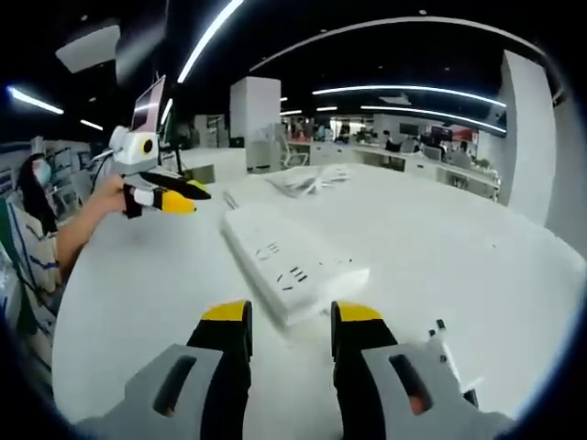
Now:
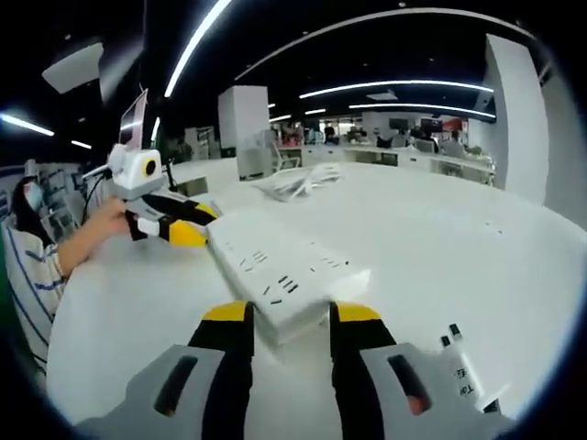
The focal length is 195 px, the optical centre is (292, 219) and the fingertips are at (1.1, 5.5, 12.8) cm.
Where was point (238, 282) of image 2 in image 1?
[253, 269]
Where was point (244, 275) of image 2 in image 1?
[259, 263]
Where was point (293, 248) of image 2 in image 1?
[302, 243]
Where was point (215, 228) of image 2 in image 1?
[231, 219]
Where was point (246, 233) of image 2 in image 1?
[262, 227]
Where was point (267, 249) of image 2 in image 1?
[279, 242]
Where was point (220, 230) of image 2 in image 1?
[237, 221]
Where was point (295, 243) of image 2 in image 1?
[304, 238]
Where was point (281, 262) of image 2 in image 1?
[292, 254]
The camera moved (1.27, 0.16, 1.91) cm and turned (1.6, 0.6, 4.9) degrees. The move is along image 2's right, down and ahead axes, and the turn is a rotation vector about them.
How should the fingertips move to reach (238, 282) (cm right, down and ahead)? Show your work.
Same point in image 1: (253, 269)
Lens distortion: too large to triangulate
Depth by eye: about 15.6 cm
Right of the camera: about -4.6 cm
Down from the camera: about 5.4 cm
Offset = (right, down, depth) - fingertips = (-4.6, 5.4, 15.6) - (1.1, 5.5, 12.8) = (-5.7, -0.1, 2.8) cm
Between the fingers? no
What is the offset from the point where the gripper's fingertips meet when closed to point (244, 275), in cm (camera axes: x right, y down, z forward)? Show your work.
Same point in image 1: (259, 263)
Lens distortion: too large to triangulate
Depth by eye: about 15.4 cm
Right of the camera: about -4.0 cm
Down from the camera: about 4.6 cm
Offset = (right, down, depth) - fingertips = (-4.0, 4.6, 15.4) - (1.1, 5.5, 12.8) = (-5.1, -0.9, 2.6) cm
Between the fingers? no
